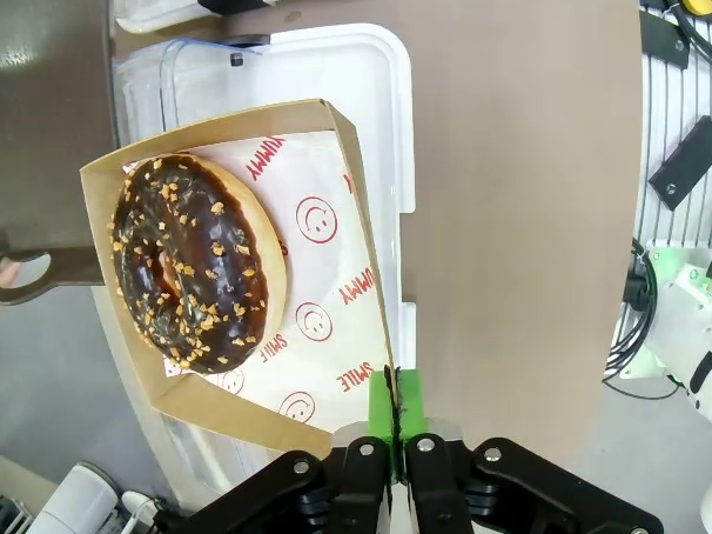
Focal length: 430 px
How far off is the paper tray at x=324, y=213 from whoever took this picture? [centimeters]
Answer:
The depth of the paper tray at x=324, y=213 is 14.4 centimeters.
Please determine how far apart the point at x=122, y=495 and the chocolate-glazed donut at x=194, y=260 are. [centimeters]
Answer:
The distance of the point at x=122, y=495 from the chocolate-glazed donut at x=194, y=260 is about 312.2 centimeters.
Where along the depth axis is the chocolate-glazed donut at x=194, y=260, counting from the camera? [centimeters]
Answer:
The depth of the chocolate-glazed donut at x=194, y=260 is 13.6 centimeters.
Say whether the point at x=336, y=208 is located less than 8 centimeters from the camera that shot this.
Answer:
no
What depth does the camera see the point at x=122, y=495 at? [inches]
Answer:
Along the camera's viewing axis, the point at x=122, y=495 is 91.8 inches out.
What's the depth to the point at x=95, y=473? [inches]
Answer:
The camera is separated from the point at x=95, y=473 by 89.1 inches.
